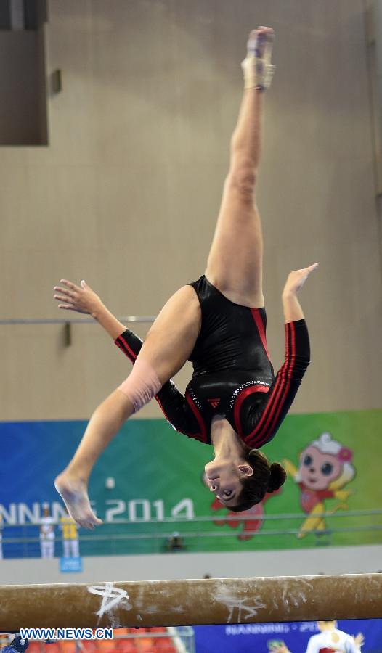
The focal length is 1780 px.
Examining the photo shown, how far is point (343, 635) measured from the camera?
15023 millimetres

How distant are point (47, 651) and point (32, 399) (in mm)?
6325

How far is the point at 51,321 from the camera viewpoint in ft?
70.6

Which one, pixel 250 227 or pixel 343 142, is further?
pixel 343 142

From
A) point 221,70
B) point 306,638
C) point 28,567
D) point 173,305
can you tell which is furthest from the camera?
point 221,70

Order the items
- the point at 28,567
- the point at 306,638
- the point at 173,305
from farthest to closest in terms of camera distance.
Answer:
the point at 28,567 → the point at 306,638 → the point at 173,305

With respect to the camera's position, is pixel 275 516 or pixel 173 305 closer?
pixel 173 305

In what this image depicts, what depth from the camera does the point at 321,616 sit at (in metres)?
6.87

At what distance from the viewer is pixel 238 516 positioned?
20.9m

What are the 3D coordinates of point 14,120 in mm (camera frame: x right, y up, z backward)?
(-2296, 2673, -23078)

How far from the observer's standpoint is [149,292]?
22.1m

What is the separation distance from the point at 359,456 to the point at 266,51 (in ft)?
47.1

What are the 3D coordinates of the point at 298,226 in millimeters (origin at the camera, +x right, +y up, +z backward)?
(1386, 1283, -22844)

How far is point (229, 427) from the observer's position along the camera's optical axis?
7598 mm

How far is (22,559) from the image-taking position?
19281mm

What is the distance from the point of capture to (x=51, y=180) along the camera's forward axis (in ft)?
72.1

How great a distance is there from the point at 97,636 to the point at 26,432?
1165 cm

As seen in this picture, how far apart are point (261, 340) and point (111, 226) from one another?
14.3m

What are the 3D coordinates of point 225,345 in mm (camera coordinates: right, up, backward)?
(150, -84, -7750)

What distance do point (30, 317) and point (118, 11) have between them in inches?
166

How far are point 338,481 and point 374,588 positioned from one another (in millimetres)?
14812

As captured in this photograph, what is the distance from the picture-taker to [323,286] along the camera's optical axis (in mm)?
22687

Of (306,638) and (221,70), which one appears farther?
(221,70)
